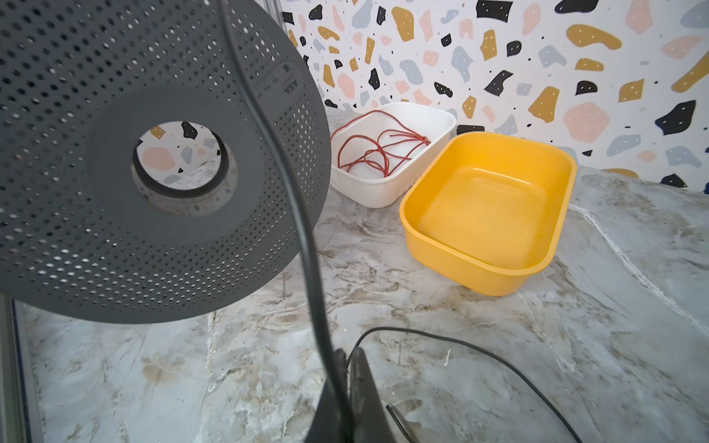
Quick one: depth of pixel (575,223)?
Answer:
About 34.1 cm.
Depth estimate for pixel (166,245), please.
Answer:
About 15.6 cm.
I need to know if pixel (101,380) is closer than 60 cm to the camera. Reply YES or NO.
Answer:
YES.
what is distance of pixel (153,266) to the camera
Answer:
About 15.7 cm.
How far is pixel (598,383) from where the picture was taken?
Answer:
About 22.4 cm.
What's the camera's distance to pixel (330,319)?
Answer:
About 29.6 cm.
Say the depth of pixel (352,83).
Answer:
About 64.1 cm.
